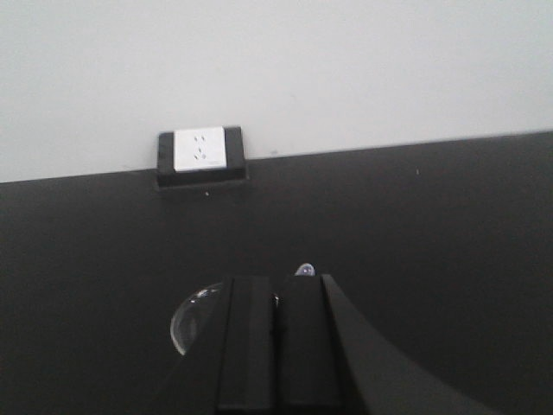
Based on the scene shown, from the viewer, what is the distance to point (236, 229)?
1.897 ft

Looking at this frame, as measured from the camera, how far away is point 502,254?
48.8 centimetres

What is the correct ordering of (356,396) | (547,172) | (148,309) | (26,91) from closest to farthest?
(356,396) < (148,309) < (547,172) < (26,91)

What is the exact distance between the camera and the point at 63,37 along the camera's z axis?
0.68 meters

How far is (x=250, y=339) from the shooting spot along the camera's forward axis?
0.293 feet

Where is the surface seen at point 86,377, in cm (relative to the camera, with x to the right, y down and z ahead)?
(-16.6, 16.1, 37.6)

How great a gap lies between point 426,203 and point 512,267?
158mm

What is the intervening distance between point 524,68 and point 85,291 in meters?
0.78

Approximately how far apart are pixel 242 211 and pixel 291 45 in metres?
0.30

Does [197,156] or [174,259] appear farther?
[197,156]

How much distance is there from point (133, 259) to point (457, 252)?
39.0 cm

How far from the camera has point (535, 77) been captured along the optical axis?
0.77 meters

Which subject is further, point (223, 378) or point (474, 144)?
point (474, 144)

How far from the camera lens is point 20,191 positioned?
73.8 cm

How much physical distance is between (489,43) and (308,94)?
0.32 metres

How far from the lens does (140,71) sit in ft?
2.32

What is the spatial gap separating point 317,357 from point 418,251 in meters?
0.45

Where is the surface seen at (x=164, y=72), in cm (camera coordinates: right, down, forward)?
(-18.5, -20.3, 71.2)

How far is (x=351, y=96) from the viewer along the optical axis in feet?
2.49

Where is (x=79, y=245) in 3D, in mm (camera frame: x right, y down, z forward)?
(-261, 68, 571)

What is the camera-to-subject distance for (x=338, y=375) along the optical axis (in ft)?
0.27

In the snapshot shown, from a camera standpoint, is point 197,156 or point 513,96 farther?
point 513,96

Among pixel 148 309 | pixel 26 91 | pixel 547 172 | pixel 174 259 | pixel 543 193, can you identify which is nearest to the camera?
pixel 148 309
